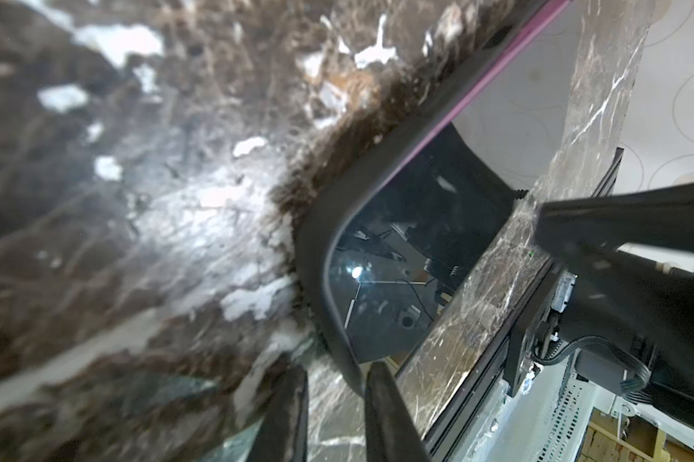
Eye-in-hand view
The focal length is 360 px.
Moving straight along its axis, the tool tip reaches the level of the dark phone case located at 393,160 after 0.018 m.
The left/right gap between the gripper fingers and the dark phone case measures 0.015 m right.
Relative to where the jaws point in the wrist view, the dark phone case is 0.053 m up.
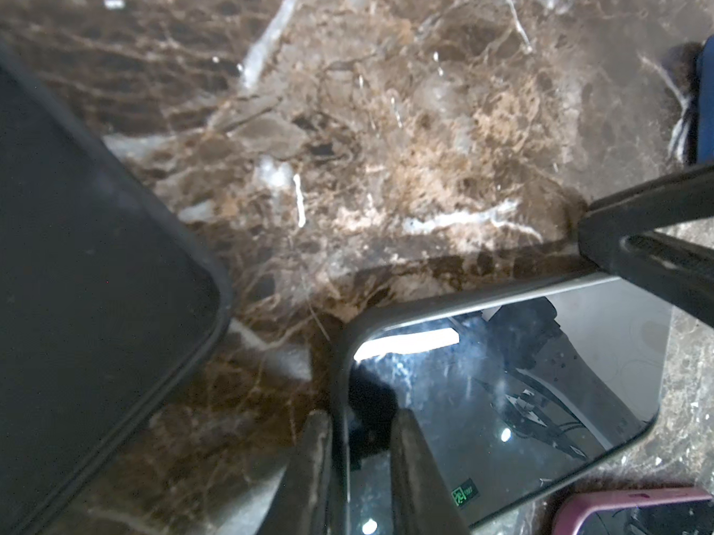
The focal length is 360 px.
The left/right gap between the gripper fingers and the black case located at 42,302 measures 0.061 m left.
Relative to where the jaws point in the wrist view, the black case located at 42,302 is 0.045 m up.
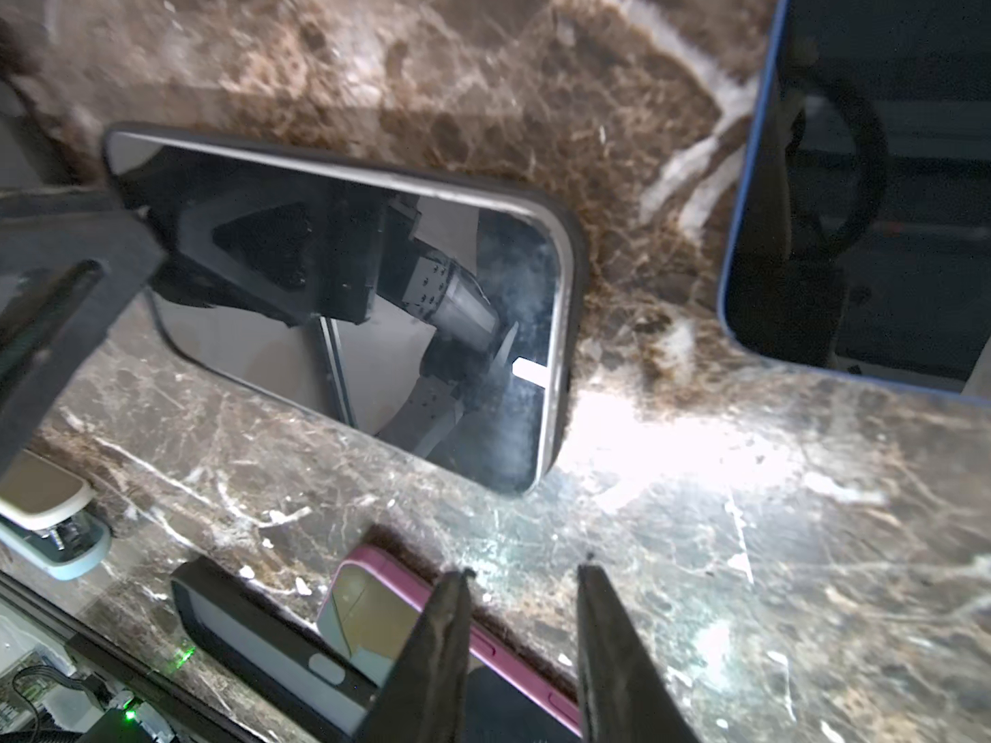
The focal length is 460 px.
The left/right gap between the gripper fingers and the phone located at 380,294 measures 0.035 m left.
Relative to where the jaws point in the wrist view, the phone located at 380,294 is 0.043 m up.
